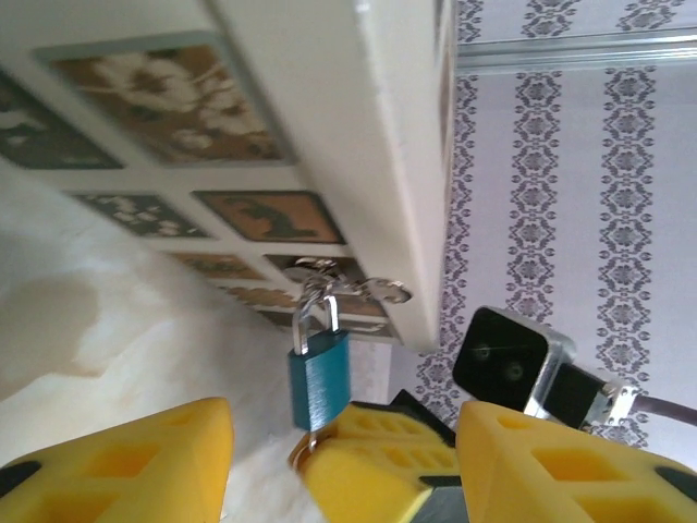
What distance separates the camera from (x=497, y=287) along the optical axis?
695 mm

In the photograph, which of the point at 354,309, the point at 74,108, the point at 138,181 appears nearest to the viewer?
the point at 74,108

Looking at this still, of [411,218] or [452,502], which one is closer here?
[411,218]

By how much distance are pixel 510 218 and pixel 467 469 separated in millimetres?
677

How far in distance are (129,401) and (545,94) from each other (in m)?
0.78

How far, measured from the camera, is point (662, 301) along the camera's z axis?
0.63m

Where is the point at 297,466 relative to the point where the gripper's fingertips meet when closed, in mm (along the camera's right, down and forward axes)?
(-15, 32, 46)

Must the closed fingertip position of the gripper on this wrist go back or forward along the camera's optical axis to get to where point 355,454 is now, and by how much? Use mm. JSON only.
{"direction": "forward", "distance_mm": 44}

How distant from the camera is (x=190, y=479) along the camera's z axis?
0.07 meters

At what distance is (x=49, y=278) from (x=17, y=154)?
3.0 centimetres

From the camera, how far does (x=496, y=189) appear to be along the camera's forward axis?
0.71 meters

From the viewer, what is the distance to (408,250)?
0.316 ft

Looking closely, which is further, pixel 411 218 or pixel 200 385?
pixel 200 385

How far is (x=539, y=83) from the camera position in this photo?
2.347 feet

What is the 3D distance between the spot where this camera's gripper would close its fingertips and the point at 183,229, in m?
0.06

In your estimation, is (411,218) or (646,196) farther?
(646,196)

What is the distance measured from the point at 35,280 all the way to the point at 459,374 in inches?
6.88

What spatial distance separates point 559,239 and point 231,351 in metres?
0.64

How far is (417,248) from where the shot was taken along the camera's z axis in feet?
0.32

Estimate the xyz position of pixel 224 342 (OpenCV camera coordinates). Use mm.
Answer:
(-49, 33, 181)

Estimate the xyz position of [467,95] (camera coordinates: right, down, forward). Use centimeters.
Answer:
(22.0, -29.6, 74.3)

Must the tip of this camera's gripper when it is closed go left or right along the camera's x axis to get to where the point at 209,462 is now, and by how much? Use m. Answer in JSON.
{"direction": "left", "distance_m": 0.025}

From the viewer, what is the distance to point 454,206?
72.8 centimetres

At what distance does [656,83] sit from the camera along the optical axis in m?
0.67

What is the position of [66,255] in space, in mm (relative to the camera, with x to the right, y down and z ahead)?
(-68, -2, 105)

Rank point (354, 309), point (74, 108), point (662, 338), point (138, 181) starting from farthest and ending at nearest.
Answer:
1. point (662, 338)
2. point (354, 309)
3. point (138, 181)
4. point (74, 108)

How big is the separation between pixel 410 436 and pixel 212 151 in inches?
5.42
